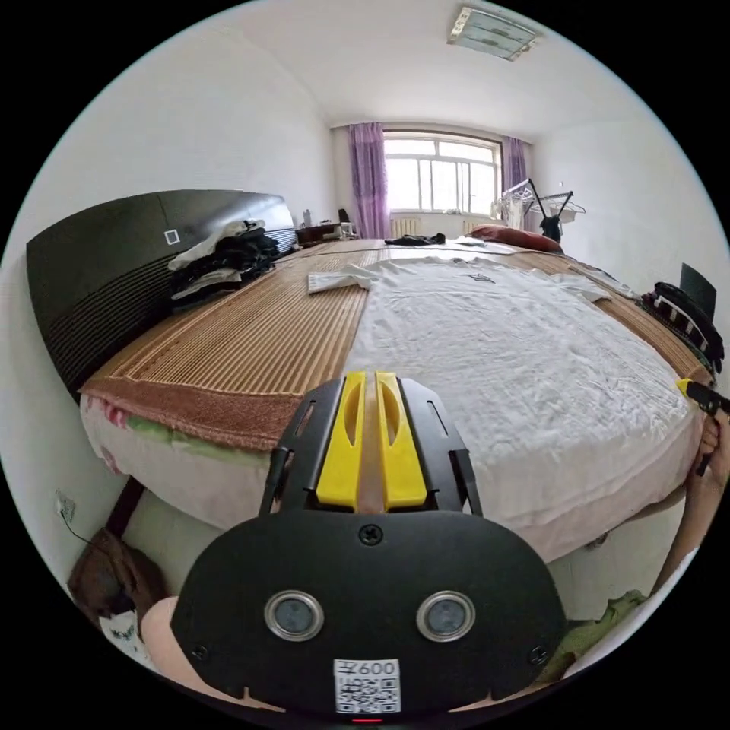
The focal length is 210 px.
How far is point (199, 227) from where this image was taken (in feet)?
3.00

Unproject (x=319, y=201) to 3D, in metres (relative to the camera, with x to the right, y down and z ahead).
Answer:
(-0.864, -3.018, 3.078)

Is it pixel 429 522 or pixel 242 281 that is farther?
pixel 242 281

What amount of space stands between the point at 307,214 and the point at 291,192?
39.2 cm

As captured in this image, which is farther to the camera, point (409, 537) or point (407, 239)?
point (407, 239)

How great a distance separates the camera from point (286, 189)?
6.630ft

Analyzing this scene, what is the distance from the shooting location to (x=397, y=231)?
433.4 centimetres

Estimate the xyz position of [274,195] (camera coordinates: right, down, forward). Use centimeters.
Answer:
(-101.5, -191.9, 174.0)

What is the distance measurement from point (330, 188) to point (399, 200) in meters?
1.58

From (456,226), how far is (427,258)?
15.250 ft

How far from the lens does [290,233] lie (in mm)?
2110

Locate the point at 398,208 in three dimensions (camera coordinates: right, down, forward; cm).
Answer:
(69.4, -372.1, 407.6)

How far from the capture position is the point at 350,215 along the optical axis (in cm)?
414.8

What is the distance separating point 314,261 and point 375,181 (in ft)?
14.59

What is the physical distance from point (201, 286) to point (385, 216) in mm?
4665

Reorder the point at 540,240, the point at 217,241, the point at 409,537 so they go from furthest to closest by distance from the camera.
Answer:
the point at 540,240
the point at 217,241
the point at 409,537

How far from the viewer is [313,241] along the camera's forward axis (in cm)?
249.5

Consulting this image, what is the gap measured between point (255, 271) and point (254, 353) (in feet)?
2.40

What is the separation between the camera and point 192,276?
0.69m

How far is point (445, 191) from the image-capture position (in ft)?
12.00

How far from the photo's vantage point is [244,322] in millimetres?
468

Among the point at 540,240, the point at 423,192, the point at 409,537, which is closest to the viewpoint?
the point at 409,537
